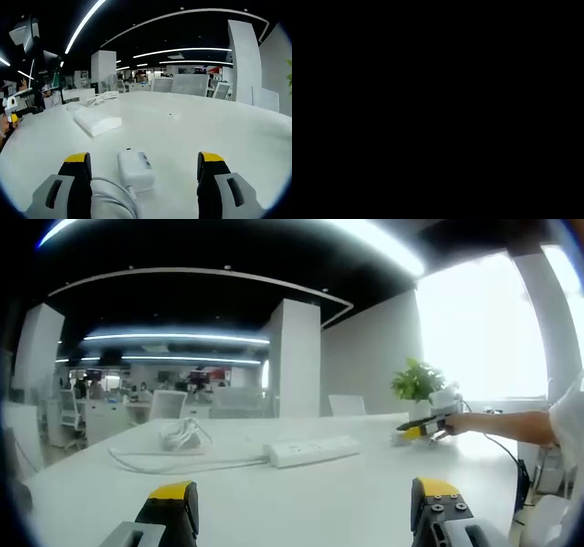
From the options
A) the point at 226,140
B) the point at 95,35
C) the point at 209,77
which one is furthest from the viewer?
the point at 95,35

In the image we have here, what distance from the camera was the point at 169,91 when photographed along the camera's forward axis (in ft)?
6.407

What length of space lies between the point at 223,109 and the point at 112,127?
1.627 feet

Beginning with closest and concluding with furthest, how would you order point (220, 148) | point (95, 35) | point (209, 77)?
point (220, 148), point (209, 77), point (95, 35)

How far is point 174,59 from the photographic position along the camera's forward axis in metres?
4.760

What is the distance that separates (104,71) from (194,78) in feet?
14.916

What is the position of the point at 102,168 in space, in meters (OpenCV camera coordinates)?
(-0.066, 0.091, 0.131)

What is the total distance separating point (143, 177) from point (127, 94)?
0.826 m

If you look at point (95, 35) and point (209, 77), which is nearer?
point (209, 77)

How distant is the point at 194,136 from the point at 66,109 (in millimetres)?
615

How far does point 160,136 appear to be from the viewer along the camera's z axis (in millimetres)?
226

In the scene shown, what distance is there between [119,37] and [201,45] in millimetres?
3489

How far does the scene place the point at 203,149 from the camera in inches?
6.56

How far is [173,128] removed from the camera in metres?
0.258

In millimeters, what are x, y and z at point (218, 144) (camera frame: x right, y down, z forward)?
(154, 75, 172)

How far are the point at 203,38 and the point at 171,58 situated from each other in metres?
2.164

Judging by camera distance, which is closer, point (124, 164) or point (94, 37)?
point (124, 164)

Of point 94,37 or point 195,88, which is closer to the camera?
point 195,88

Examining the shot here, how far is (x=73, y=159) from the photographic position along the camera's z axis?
0.075m

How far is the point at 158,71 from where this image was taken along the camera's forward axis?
500.3 centimetres

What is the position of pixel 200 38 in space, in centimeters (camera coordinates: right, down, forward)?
(205.6, -264.6, 275.1)

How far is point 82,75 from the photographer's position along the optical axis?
4.795 m

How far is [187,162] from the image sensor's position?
14.1 centimetres
